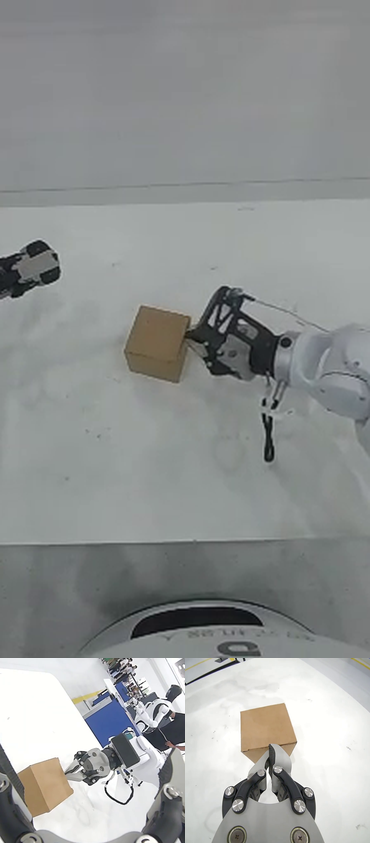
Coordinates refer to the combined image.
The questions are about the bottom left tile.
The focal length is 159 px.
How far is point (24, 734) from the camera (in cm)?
40.5
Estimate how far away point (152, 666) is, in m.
6.517
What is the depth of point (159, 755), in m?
0.486
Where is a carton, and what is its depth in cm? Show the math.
Position in the image: (46, 784)
Edge pixels: (34, 764), (54, 807)
Apparent size = sqrt((54 - 34)**2 + (807 - 764)**2) = 47 px
True size ~ 8.3 cm
Distance from the camera = focal length * true size / apparent size = 159 * 8.3 / 47 = 28.1 cm
